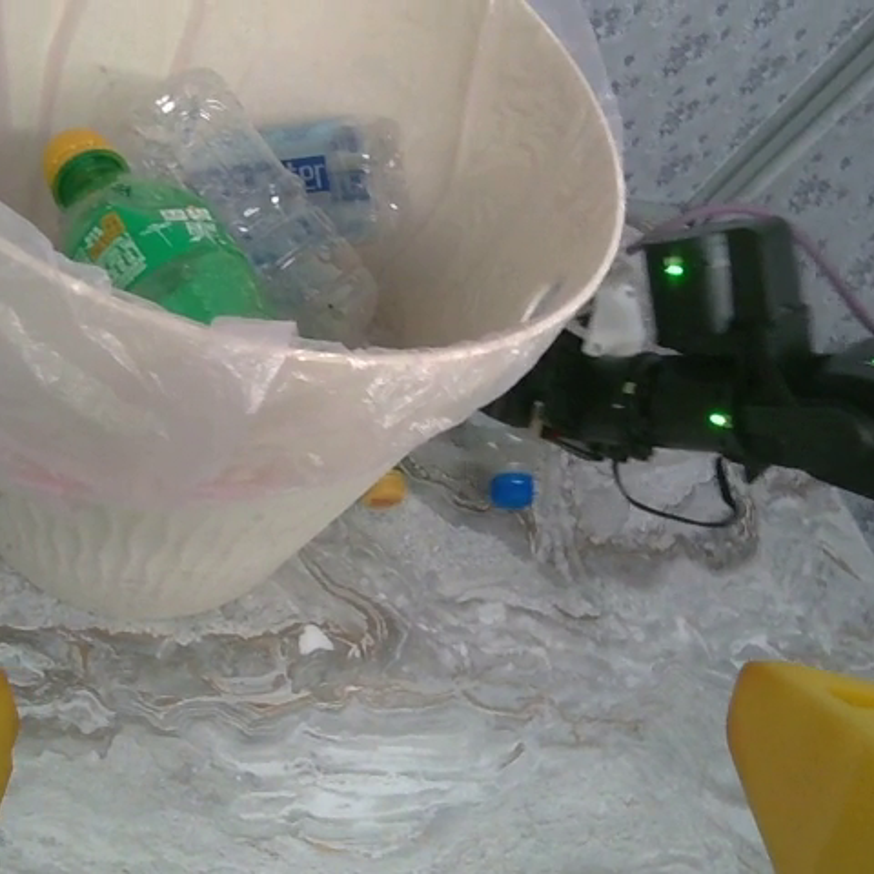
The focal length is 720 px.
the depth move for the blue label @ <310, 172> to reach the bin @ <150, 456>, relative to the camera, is closer
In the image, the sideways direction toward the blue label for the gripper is left.
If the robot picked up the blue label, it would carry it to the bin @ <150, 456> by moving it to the left in the frame.
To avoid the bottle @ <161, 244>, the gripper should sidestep right.
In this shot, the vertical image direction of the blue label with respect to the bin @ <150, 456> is up.
